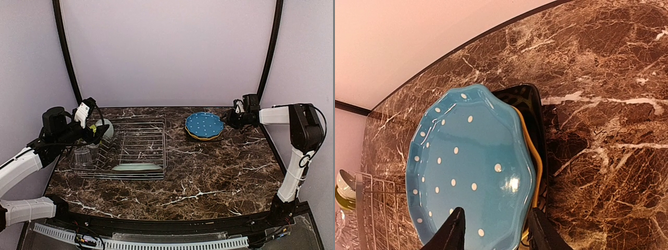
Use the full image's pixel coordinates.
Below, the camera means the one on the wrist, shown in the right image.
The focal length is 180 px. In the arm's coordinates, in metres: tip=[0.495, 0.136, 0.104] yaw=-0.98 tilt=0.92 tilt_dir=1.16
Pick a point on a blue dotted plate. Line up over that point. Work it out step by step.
Blue dotted plate: at (470, 167)
Where the gripper would land: (521, 208)
Offset right in the image ≈ -0.063 m
Offset up in the image ≈ 0.032 m
Image right, in the arm's axes = (cos(yaw), sin(yaw)) = (cos(-0.98), sin(-0.98)) = (0.557, -0.830)
Image up, in the arm's axes = (-sin(yaw), cos(yaw)) = (0.830, 0.557)
Move = offset right * image right + offset up * image up = -0.063 * (0.557, -0.830) + 0.032 * (0.830, 0.557) = (-0.009, 0.070) m
Goal = tip + move = (0.495, 0.136) + (-0.009, 0.070) = (0.486, 0.206) m
Length of the move = sqrt((-0.009)^2 + 0.070^2) = 0.071 m
Already lined up (within 0.02 m)? 0.071 >= 0.02, so no
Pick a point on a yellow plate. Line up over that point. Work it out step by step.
Yellow plate: at (536, 156)
Where the gripper would land: (521, 208)
Offset right in the image ≈ 0.008 m
Offset up in the image ≈ 0.038 m
Image right, in the arm's axes = (cos(yaw), sin(yaw)) = (cos(-0.98), sin(-0.98)) = (0.557, -0.830)
Image up, in the arm's axes = (-sin(yaw), cos(yaw)) = (0.830, 0.557)
Move = offset right * image right + offset up * image up = 0.008 * (0.557, -0.830) + 0.038 * (0.830, 0.557) = (0.036, 0.015) m
Goal = tip + move = (0.495, 0.136) + (0.036, 0.015) = (0.531, 0.151) m
Length of the move = sqrt(0.036^2 + 0.015^2) = 0.039 m
Already lined up (within 0.02 m)? 0.039 >= 0.02, so no
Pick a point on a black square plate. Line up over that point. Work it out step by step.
Black square plate: at (535, 103)
Where the gripper would land: (521, 208)
Offset right in the image ≈ -0.001 m
Offset up in the image ≈ 0.092 m
Image right, in the arm's axes = (cos(yaw), sin(yaw)) = (cos(-0.98), sin(-0.98)) = (0.557, -0.830)
Image up, in the arm's axes = (-sin(yaw), cos(yaw)) = (0.830, 0.557)
Move = offset right * image right + offset up * image up = -0.001 * (0.557, -0.830) + 0.092 * (0.830, 0.557) = (0.076, 0.052) m
Goal = tip + move = (0.495, 0.136) + (0.076, 0.052) = (0.571, 0.188) m
Length of the move = sqrt(0.076^2 + 0.052^2) = 0.092 m
Already lined up (within 0.02 m)? 0.092 >= 0.02, so no
